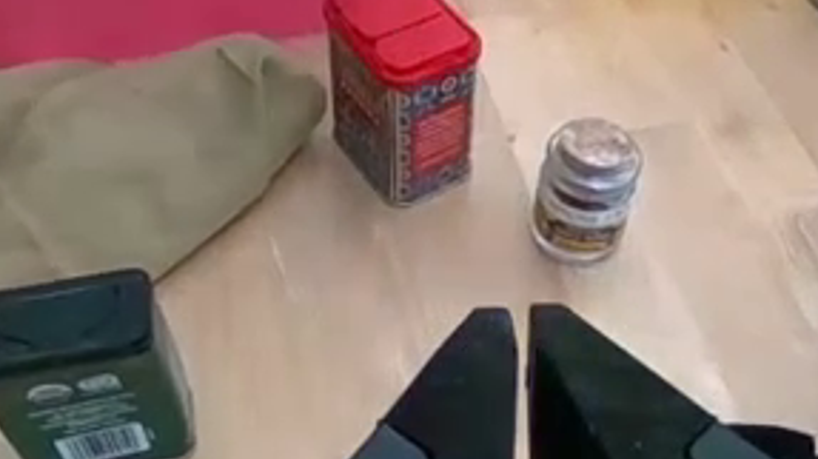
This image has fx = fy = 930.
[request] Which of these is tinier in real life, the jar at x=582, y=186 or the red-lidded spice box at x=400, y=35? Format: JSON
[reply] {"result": "jar"}
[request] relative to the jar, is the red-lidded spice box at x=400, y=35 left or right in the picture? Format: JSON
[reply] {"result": "left"}
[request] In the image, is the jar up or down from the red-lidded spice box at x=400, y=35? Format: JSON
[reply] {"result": "down"}
